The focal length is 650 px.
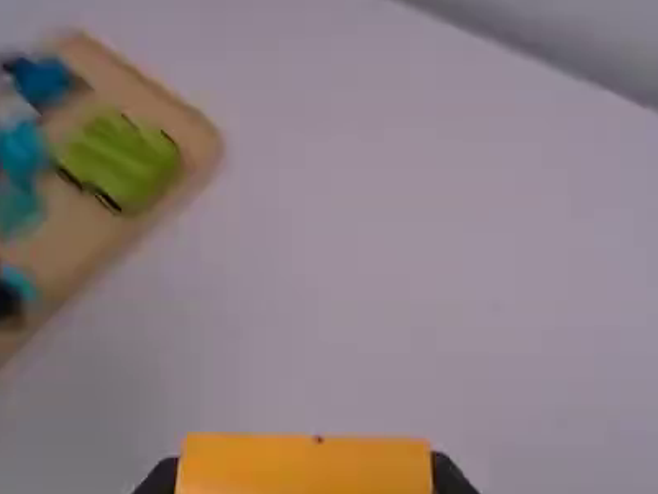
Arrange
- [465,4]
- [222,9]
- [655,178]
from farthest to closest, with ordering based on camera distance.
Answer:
[222,9] > [465,4] > [655,178]

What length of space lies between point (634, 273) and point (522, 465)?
4.27 inches

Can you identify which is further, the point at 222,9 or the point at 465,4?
the point at 222,9

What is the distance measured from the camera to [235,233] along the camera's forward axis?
400 mm

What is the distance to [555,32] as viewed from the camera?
1.363ft

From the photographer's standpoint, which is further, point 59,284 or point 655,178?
point 59,284

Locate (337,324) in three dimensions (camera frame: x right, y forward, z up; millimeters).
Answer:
(4, 343, -41)

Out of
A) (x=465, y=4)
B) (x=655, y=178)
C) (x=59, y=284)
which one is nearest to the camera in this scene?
(x=655, y=178)

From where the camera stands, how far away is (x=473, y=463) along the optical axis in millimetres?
283

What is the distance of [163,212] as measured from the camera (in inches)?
16.84

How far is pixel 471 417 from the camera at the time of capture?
295mm

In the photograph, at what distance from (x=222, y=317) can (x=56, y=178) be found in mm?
204

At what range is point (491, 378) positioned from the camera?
0.993 ft

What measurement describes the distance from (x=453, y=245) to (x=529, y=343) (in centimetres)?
6.9

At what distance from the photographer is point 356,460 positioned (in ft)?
0.28

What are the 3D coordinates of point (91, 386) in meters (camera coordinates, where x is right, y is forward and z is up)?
(-0.138, 0.366, -0.081)

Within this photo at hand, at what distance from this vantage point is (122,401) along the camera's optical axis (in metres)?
0.35

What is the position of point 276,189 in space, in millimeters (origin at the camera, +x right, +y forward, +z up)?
(-34, 411, 36)

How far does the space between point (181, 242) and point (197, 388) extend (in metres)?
0.10

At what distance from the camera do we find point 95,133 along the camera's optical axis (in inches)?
17.89

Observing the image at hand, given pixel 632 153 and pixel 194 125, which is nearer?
pixel 632 153

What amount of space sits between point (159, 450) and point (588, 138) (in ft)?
0.94

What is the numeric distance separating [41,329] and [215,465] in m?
0.36
